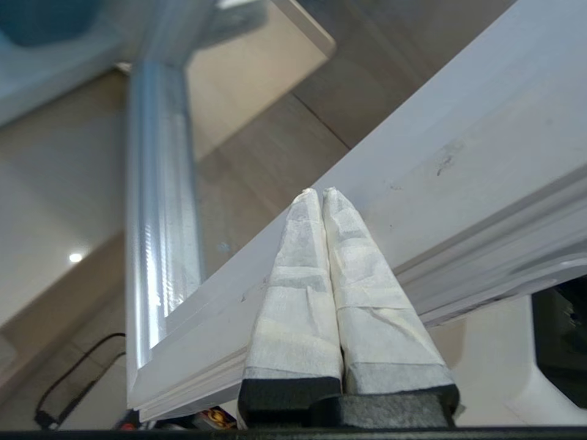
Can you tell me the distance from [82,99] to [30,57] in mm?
72

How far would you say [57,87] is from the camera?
37.7 centimetres

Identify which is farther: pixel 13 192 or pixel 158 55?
pixel 158 55

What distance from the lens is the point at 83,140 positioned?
0.398 metres

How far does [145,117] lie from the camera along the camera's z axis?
36.6 cm

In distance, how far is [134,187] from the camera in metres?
0.358

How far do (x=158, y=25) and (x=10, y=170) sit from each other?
0.608ft

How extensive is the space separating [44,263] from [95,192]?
3.35 inches

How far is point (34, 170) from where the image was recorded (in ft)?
1.156

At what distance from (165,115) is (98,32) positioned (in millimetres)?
106

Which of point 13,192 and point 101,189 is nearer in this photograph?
point 13,192

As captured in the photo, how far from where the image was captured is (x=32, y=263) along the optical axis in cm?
31.6

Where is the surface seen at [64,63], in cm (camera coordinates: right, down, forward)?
(-21.7, -14.7, 37.0)

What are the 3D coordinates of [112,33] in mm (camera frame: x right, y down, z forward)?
(-175, -180, 381)

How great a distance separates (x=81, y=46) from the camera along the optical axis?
15.04 inches

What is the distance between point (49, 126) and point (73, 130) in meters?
0.021

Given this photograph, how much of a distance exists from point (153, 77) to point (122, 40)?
0.150 ft

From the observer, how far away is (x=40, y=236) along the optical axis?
0.330 metres

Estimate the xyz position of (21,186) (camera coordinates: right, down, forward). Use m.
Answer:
(-0.237, -0.029, 0.339)

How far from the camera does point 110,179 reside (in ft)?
1.297
